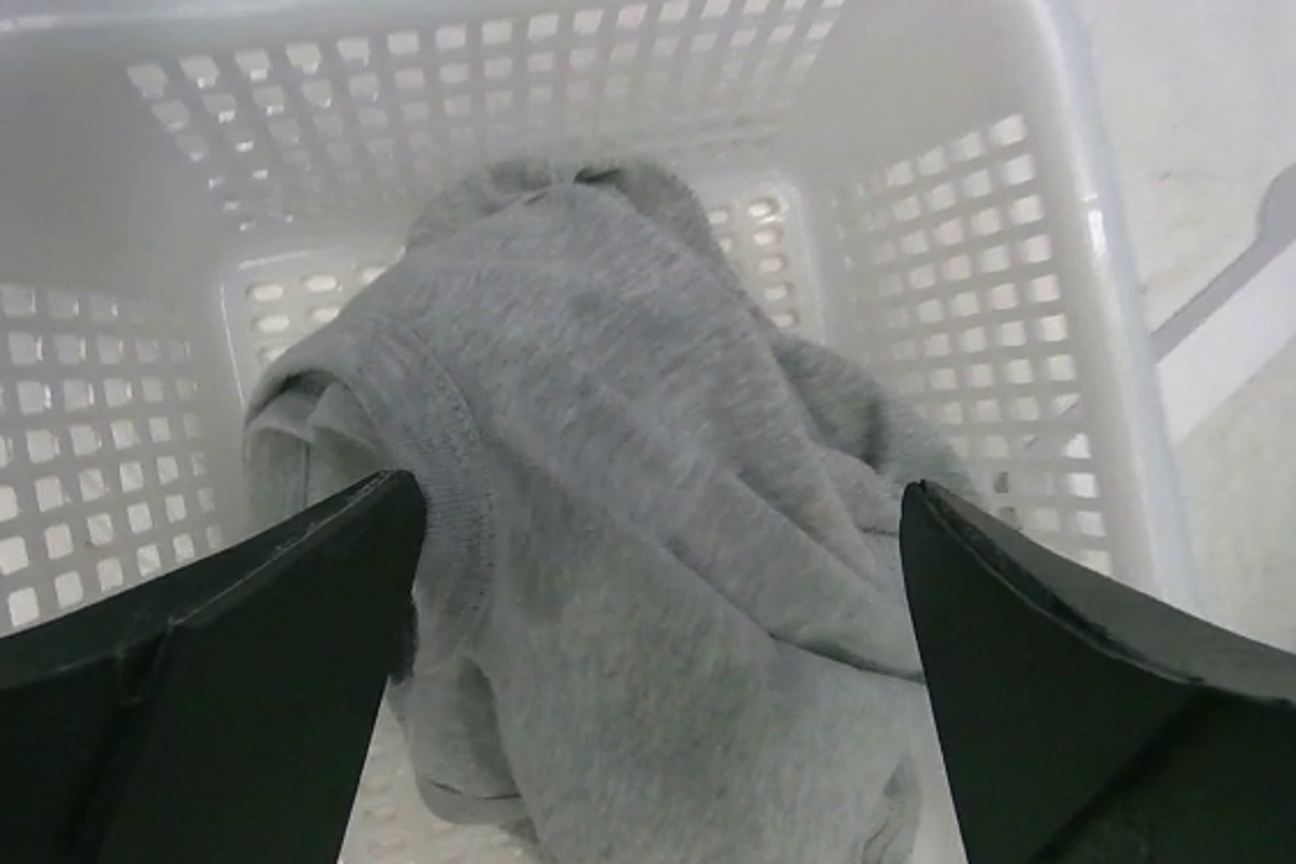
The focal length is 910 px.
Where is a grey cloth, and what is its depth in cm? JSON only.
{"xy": [669, 669], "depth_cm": 18.7}
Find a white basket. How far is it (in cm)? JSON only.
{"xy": [201, 141], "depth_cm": 21.2}
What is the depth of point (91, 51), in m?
0.17
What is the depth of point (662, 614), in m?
0.18
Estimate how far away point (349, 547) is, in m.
0.12
